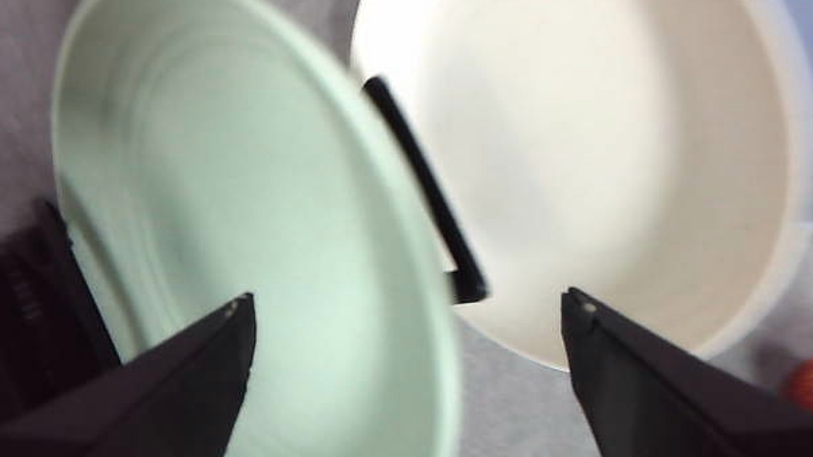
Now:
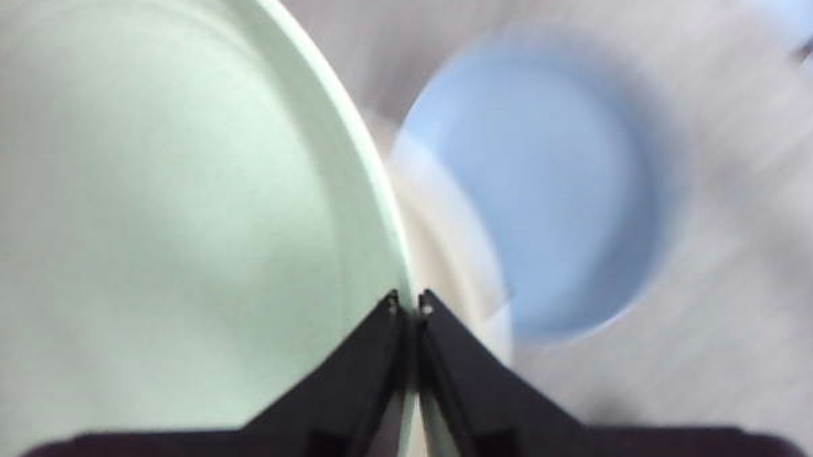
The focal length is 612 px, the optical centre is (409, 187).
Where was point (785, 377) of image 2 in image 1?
out of view
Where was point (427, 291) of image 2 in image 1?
on the gripper
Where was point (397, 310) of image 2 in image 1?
on the gripper
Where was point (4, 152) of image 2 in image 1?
out of view
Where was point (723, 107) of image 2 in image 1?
out of view
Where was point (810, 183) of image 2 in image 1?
out of view
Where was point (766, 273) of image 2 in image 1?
out of view
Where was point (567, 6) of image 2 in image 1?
out of view
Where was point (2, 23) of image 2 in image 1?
out of view
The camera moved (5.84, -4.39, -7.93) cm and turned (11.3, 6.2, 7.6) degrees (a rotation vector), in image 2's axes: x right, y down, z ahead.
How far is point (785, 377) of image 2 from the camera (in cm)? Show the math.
In image 1: out of view, so can't triangulate
Depth by eye ≈ 54.2 cm
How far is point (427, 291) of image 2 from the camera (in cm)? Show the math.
In image 1: it moves with the camera, so can't triangulate
Depth by eye ≈ 12.9 cm
